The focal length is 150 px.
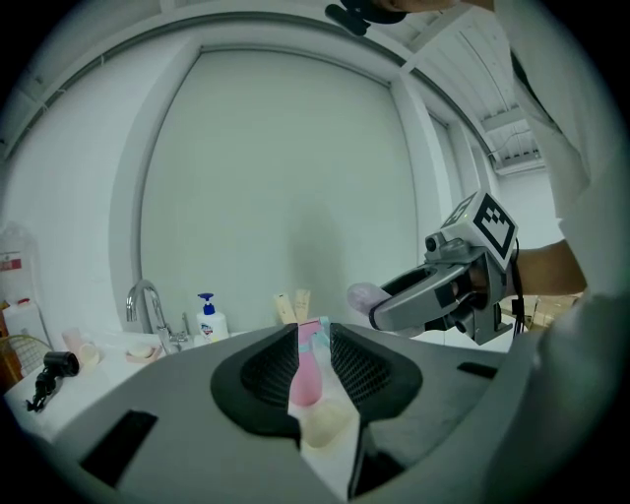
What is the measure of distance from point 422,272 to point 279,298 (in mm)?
404

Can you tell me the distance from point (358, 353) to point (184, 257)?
0.702 meters

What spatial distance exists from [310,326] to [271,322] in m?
0.432

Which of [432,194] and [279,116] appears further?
[432,194]

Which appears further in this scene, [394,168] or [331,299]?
[394,168]

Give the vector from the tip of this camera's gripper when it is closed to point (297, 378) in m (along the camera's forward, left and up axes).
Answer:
(0.131, 0.042, -0.198)

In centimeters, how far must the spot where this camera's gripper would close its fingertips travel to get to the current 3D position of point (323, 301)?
60.5

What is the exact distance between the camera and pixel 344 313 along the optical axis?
72.1 centimetres

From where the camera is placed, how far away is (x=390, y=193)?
823mm

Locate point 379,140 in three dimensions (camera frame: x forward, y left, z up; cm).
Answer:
(81.1, -43.0, 74.3)

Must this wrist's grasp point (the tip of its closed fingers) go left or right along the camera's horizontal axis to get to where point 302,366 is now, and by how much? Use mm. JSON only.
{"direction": "left", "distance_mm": 32}

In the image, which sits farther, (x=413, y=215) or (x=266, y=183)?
(x=413, y=215)

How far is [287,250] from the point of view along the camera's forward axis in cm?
63.2

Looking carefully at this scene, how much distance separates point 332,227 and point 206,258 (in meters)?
0.568

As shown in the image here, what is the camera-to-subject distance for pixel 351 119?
0.745 m

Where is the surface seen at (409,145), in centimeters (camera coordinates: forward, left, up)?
(88.5, -73.0, 81.9)

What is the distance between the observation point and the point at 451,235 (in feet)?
0.472

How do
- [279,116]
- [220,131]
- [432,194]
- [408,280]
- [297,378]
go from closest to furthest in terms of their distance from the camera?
[408,280]
[297,378]
[220,131]
[279,116]
[432,194]

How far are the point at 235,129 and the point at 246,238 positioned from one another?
0.544 m

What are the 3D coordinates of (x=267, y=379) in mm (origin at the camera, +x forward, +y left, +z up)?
(70, 28, -76)

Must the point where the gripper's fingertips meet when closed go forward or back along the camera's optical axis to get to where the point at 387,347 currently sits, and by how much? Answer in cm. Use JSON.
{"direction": "back", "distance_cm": 4.8}

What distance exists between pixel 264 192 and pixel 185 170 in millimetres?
381

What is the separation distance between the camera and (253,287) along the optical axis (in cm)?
58.7

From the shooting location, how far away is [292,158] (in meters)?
0.636

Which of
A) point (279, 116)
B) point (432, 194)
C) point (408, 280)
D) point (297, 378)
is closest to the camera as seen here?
point (408, 280)

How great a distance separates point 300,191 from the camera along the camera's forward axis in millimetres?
649

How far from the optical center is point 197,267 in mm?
514
